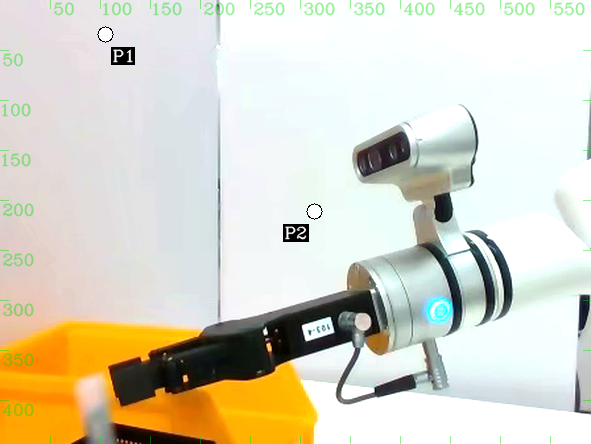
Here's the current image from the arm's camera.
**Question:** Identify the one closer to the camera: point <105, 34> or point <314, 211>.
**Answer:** point <105, 34>

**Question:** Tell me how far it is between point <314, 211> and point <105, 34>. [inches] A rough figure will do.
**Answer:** 12

